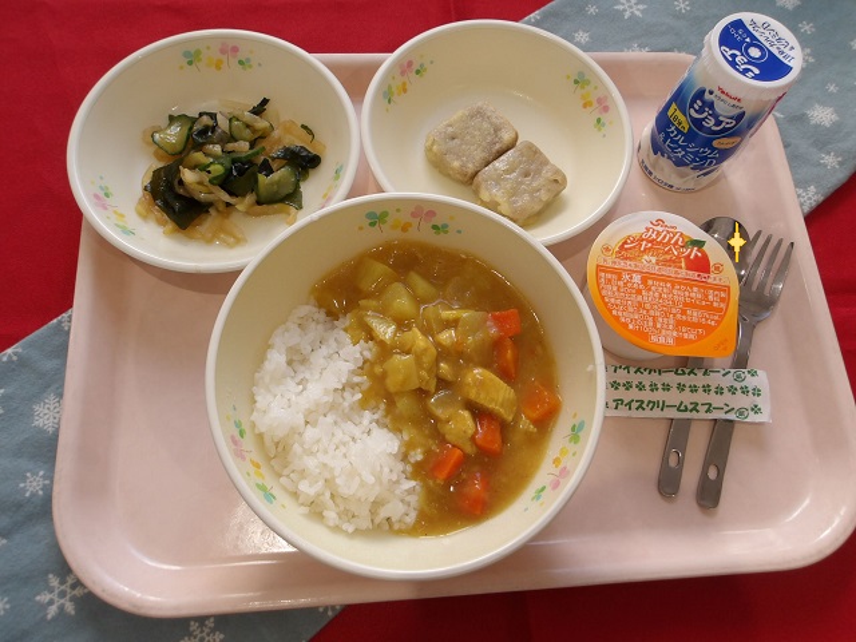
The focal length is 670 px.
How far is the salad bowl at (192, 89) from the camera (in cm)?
35.4
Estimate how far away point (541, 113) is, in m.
0.346
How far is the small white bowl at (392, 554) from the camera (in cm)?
31.2
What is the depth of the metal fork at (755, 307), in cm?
35.1
